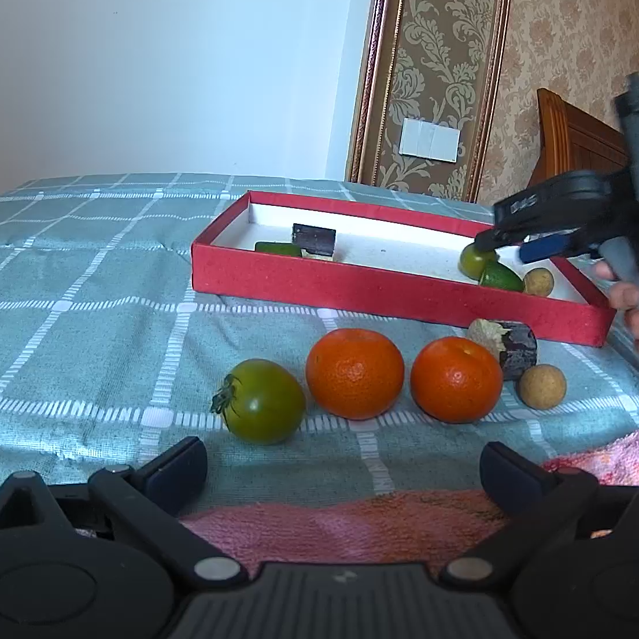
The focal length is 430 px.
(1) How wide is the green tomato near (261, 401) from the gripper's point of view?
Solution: 3.2 cm
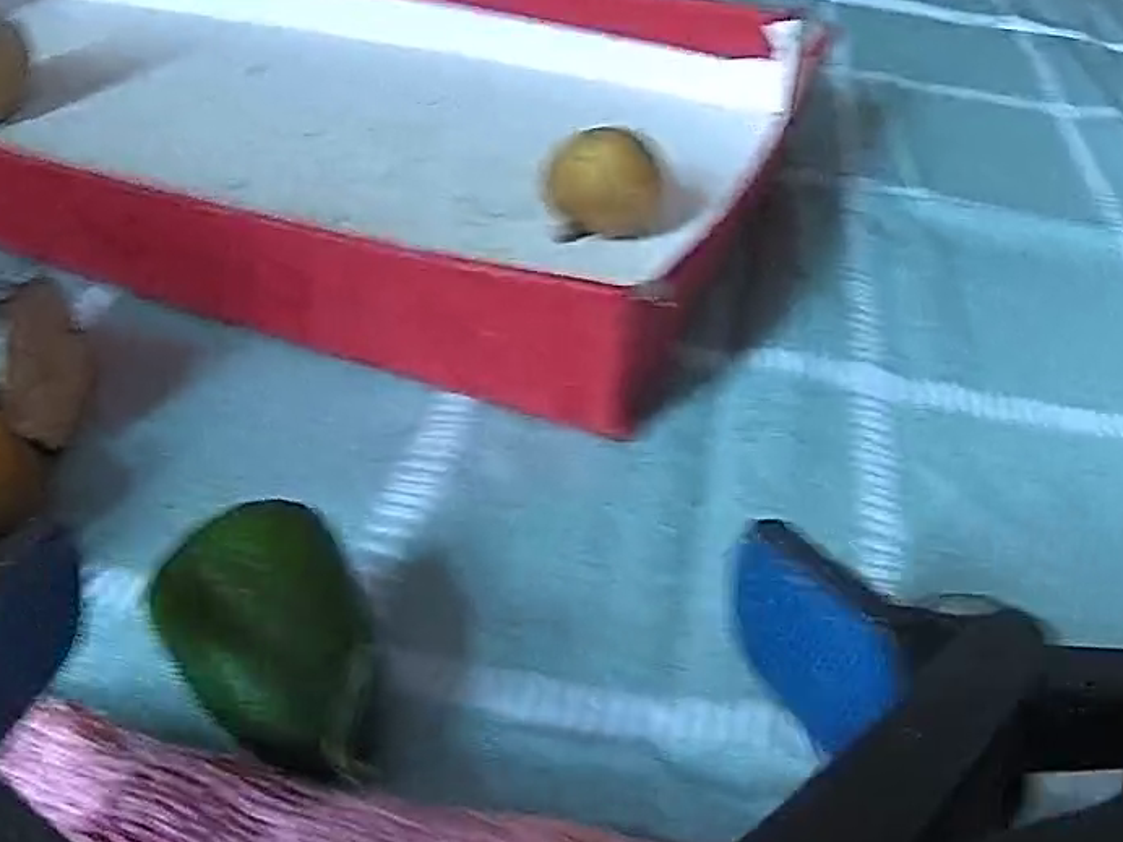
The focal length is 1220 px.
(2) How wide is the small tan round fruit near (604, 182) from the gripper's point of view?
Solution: 3.0 cm
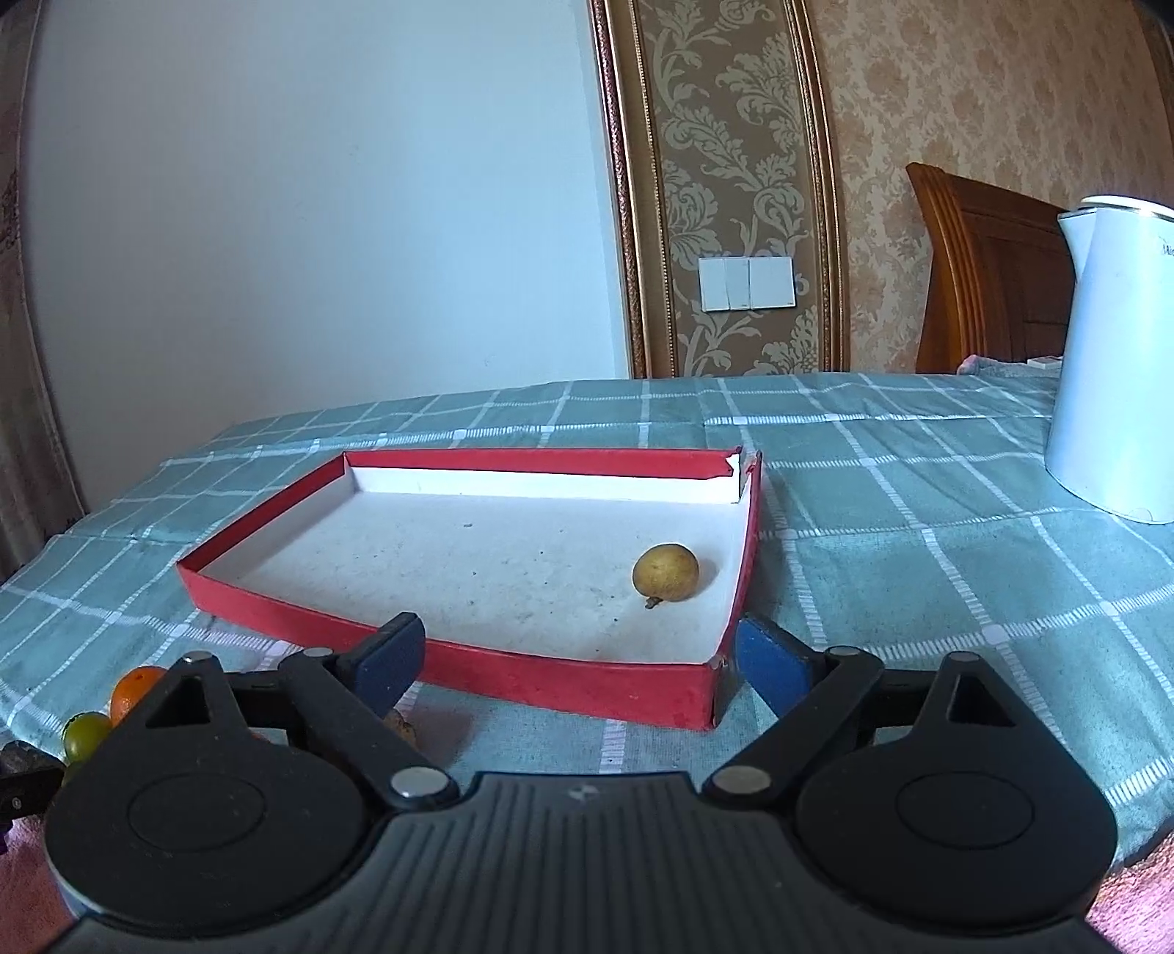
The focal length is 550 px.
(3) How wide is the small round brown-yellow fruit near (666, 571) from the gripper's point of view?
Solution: 3.1 cm
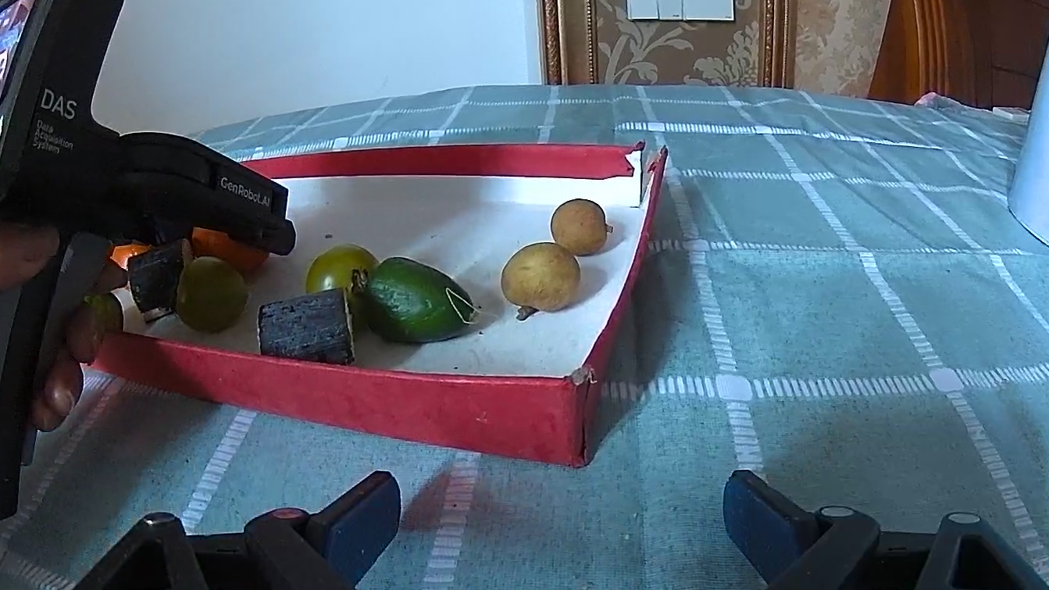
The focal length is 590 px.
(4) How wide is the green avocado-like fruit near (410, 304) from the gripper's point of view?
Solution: 3.0 cm
